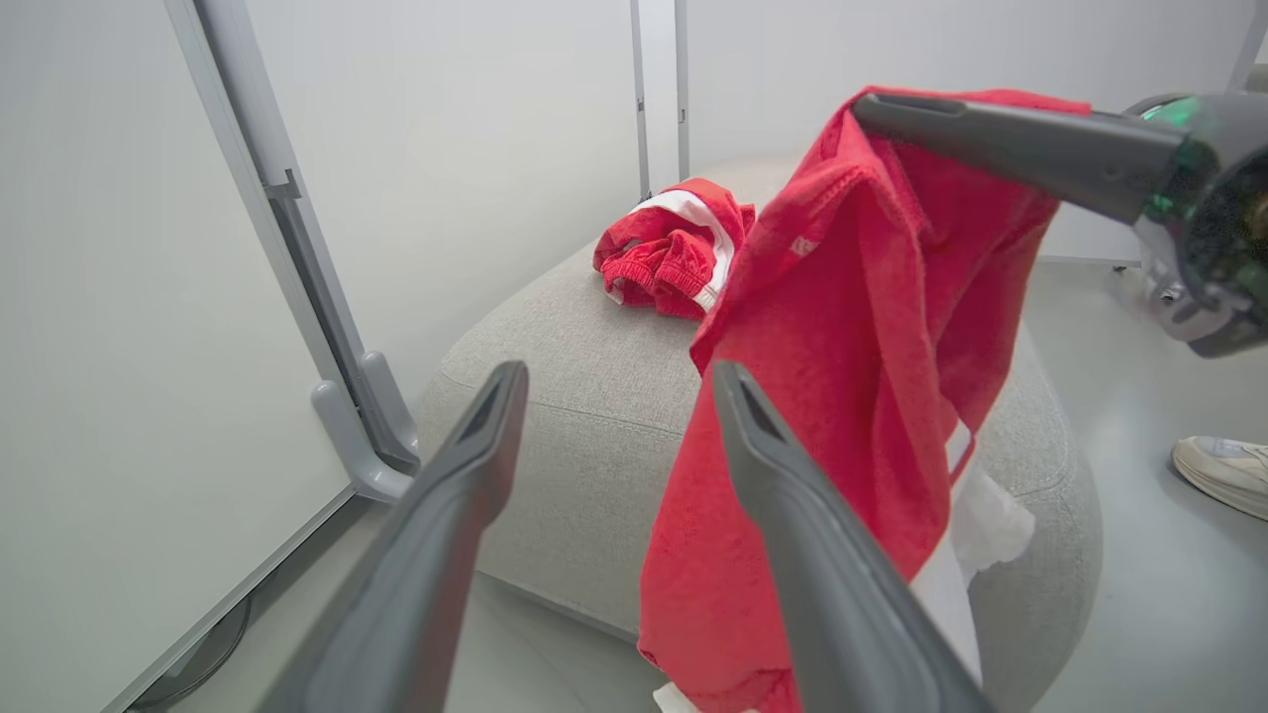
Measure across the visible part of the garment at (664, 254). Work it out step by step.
Real size: about 12.5 cm
Edges: (641, 305), (701, 179)
Size in pixels = sqrt((701 - 641)^2 + (305 - 179)^2) = 140 px
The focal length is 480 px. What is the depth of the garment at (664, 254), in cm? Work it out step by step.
Distance from the camera = focal length * real size / size in pixels = 480 * 12.5 / 140 = 42.9 cm
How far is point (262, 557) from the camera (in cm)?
58.3
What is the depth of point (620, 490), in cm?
36.4
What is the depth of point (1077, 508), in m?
0.279
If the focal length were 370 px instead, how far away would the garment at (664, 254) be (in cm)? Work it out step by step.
Distance from the camera = focal length * real size / size in pixels = 370 * 12.5 / 140 = 33.0 cm
